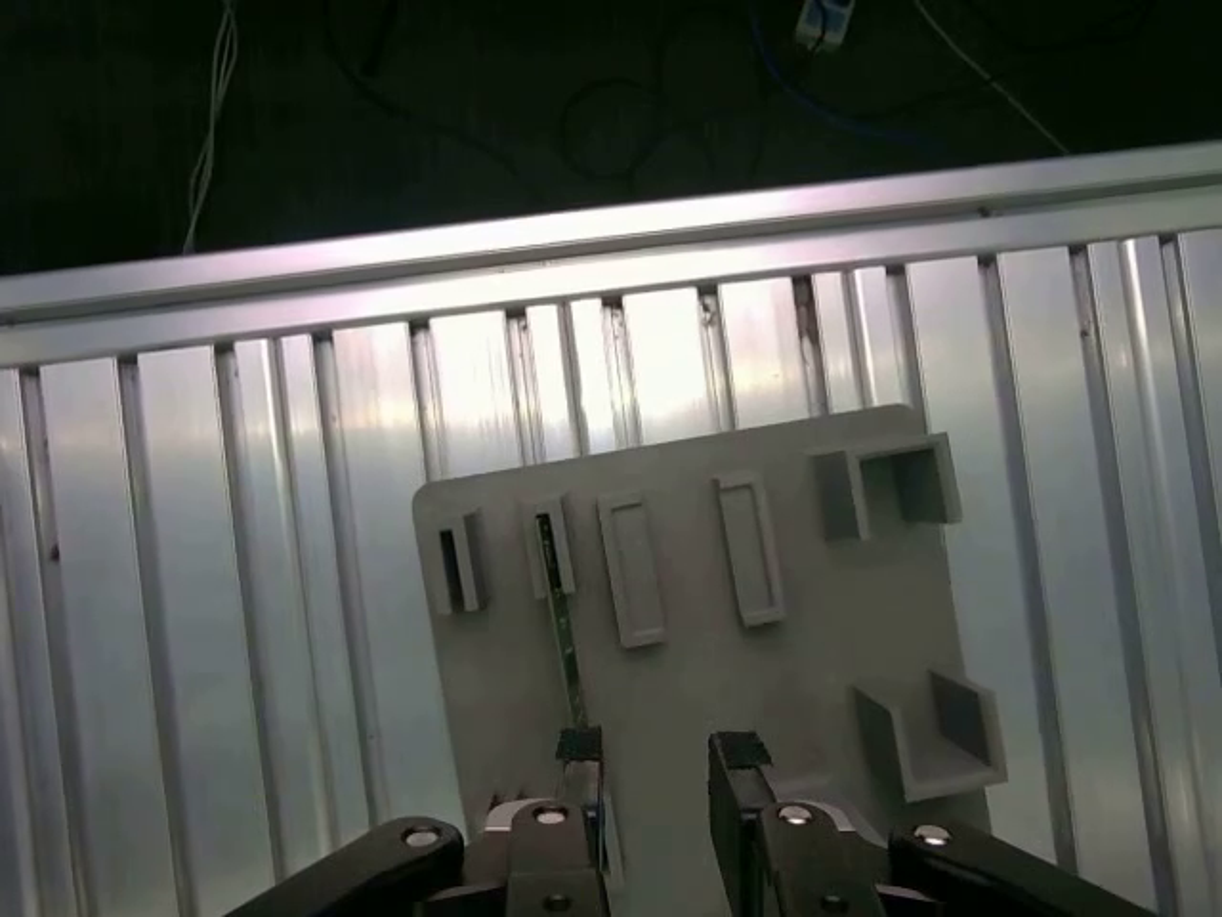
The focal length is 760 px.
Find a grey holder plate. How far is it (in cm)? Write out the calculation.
Position in the image: (757, 583)
Endpoints: (450, 719), (954, 633)
Size in pixels = sqrt((954 - 450)^2 + (719 - 633)^2) = 511 px
True size: about 20.4 cm
Depth = focal length * true size / size in pixels = 760 * 20.4 / 511 = 30.3 cm
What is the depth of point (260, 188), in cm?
109.9
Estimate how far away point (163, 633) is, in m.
0.303
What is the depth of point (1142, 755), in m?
0.311
